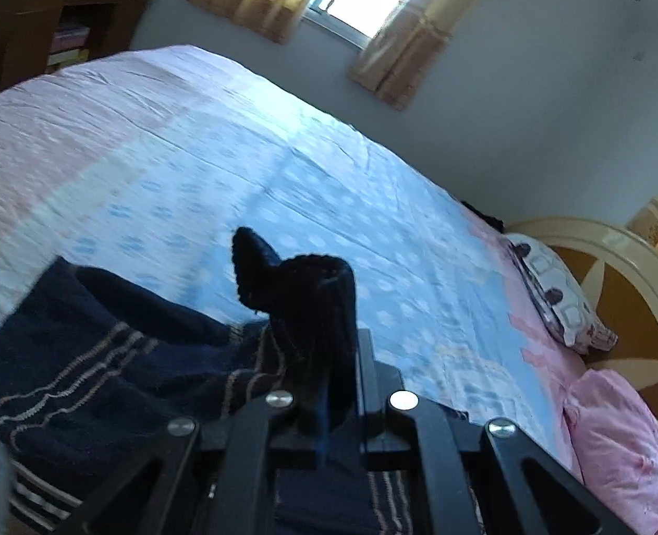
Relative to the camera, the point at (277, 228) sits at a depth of 44.3 centimetres.
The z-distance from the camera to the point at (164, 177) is 38.4 centimetres.
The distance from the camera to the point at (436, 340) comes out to 46.4 centimetres.
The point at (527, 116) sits 163.4 centimetres from the camera.
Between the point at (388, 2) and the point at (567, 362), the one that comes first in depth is the point at (567, 362).
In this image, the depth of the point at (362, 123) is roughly 183.0 centimetres.
